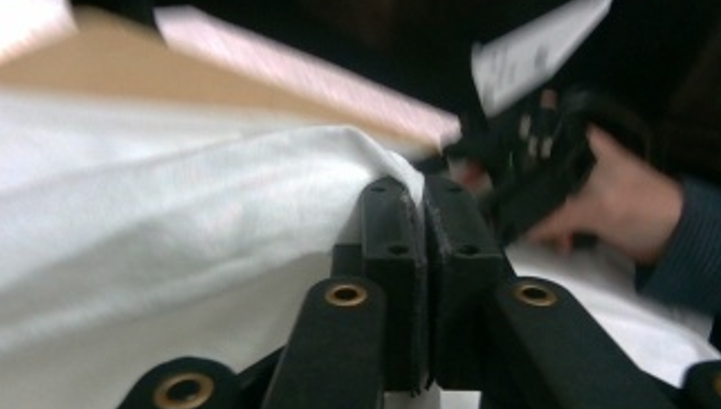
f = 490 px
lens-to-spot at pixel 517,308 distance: 2.8 inches
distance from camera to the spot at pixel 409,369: 3.3 inches
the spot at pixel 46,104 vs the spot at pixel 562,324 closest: The spot at pixel 562,324
